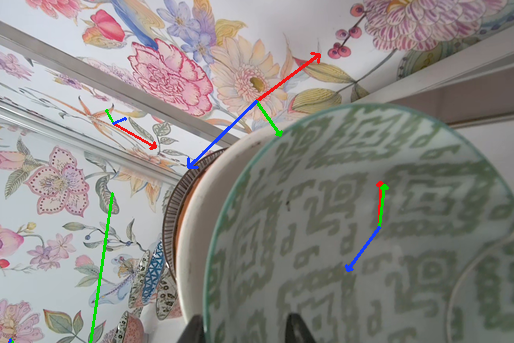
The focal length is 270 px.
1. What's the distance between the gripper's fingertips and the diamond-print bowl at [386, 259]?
0.080 meters, roughly.
